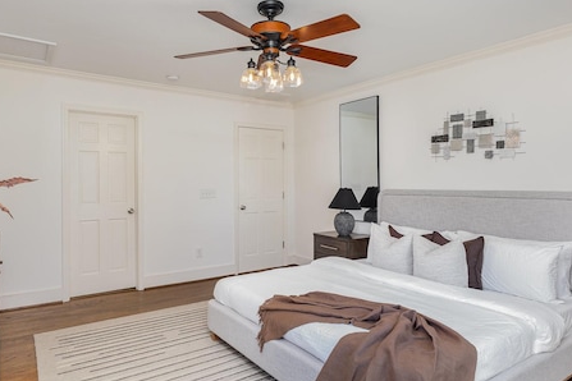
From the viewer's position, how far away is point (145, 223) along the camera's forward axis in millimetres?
4670

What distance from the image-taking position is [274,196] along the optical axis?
19.0 ft

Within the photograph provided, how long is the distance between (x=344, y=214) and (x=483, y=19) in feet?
7.93

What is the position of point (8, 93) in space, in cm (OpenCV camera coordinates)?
(-280, -98, 386)

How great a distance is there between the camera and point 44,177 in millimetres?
4047

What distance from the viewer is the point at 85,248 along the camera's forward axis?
4400mm

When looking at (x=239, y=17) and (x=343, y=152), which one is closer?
(x=239, y=17)

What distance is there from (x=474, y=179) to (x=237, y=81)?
110 inches

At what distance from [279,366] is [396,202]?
246 cm

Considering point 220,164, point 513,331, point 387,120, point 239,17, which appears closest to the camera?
point 513,331

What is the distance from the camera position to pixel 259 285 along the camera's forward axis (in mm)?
2965

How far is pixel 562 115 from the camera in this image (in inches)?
121

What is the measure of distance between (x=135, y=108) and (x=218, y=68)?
125 cm

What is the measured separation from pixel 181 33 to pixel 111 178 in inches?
86.8

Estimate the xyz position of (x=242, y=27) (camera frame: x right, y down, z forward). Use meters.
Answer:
(-0.25, -0.93, 2.19)

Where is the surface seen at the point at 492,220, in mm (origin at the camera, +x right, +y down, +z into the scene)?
(1807, 264, 3421)

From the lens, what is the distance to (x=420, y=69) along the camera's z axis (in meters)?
4.04

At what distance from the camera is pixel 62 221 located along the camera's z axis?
4.15 m

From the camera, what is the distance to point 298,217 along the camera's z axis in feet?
19.3

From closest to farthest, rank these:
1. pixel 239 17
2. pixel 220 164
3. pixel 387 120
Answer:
pixel 239 17 < pixel 387 120 < pixel 220 164

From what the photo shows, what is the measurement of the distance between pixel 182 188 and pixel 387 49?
2.95 m

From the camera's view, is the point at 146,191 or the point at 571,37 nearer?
the point at 571,37

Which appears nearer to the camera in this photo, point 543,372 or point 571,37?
point 543,372
